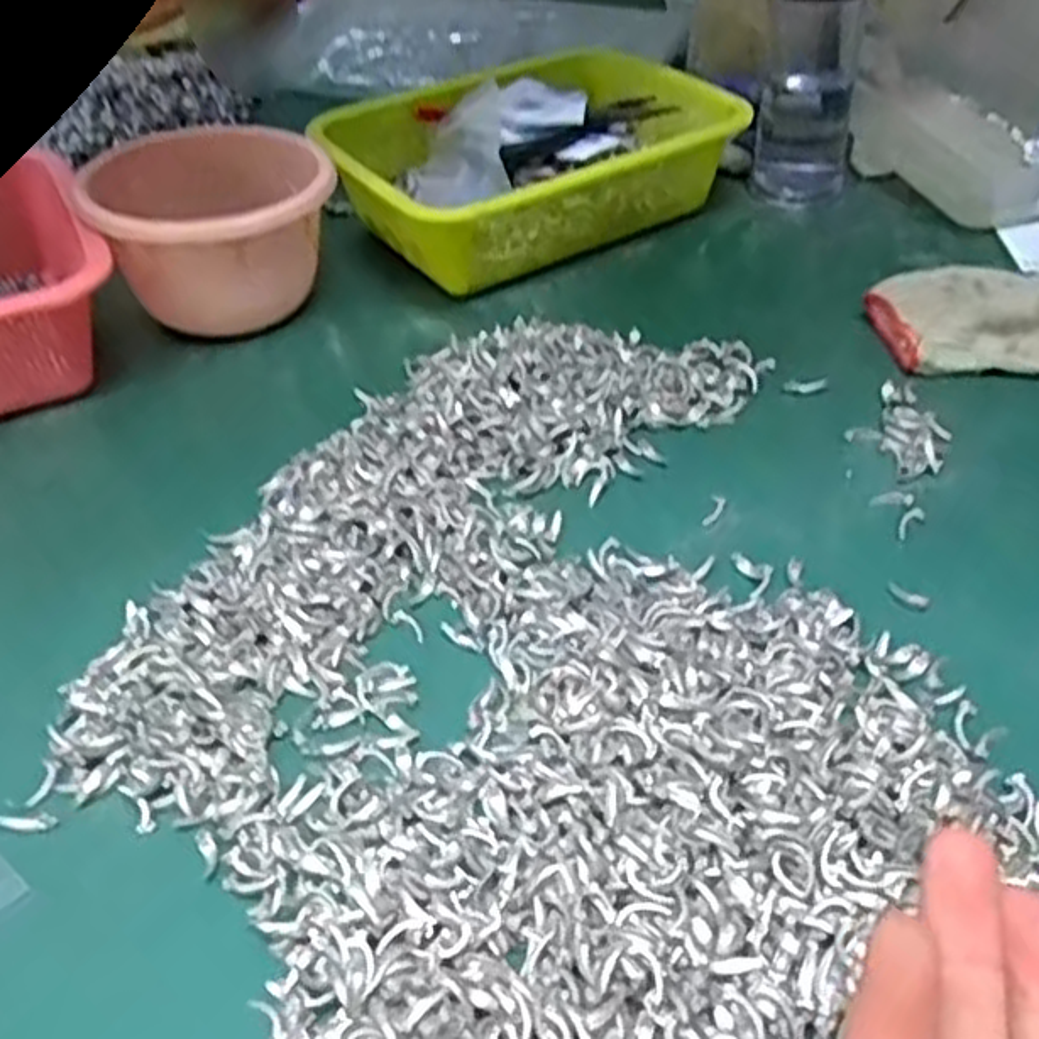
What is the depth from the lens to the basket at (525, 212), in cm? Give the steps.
Opposite edges: (354, 213), (752, 112)
Physical size across the line of sight ≈ 28.7 cm
Size in the image = √((752 - 354)² + (213 - 112)²) = 411 px
Focal length ≈ 1050 px
Distance from the camera = focal length · physical size / size in the image = 1050 · 28.7 / 411 = 73.3 cm
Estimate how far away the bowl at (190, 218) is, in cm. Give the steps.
Opposite edges: (72, 186), (336, 186)
Physical size across the line of sight ≈ 16.5 cm
Size in the image = 336 - 72 = 264 px
Distance from the camera = focal length · physical size / size in the image = 1050 · 16.5 / 264 = 65.6 cm
